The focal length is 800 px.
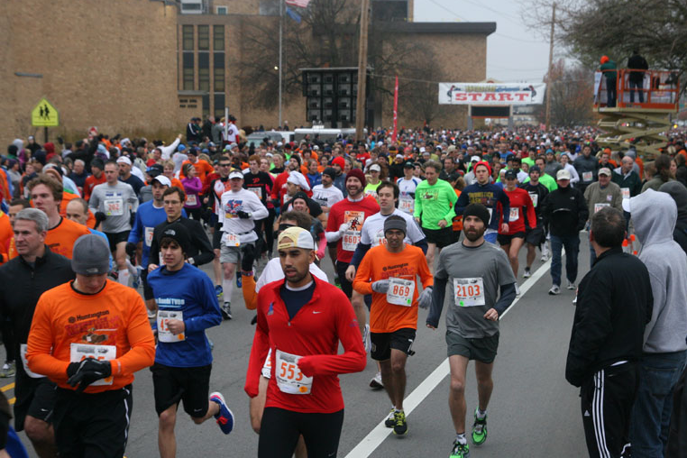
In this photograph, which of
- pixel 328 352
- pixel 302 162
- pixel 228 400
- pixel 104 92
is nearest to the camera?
pixel 328 352

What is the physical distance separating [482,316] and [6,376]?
5.01 m

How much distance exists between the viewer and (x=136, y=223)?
9.77m

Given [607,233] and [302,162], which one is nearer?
[607,233]

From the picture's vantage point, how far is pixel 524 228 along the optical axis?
41.4ft

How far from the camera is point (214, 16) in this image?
7950cm

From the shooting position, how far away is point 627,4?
67.1ft

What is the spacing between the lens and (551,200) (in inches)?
495

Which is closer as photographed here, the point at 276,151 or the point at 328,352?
the point at 328,352

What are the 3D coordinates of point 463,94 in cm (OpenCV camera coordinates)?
(874, -979, 5790)

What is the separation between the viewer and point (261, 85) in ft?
209

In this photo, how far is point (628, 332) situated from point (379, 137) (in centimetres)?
3611

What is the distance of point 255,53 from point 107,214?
55356mm

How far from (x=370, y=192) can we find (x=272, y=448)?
8.62 m

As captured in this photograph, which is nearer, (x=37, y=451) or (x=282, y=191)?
(x=37, y=451)

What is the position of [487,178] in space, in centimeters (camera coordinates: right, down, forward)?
(215, -75, 1190)

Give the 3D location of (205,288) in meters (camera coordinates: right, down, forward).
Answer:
(-1.02, 0.43, 5.85)

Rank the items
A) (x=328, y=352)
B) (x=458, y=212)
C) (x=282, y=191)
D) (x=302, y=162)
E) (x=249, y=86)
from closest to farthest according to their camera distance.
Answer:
(x=328, y=352) < (x=458, y=212) < (x=282, y=191) < (x=302, y=162) < (x=249, y=86)

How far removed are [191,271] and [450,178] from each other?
10.3 metres

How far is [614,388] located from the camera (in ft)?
15.8

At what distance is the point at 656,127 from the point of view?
28879mm

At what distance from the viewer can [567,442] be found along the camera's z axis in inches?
256

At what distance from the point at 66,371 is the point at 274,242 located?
1497 cm
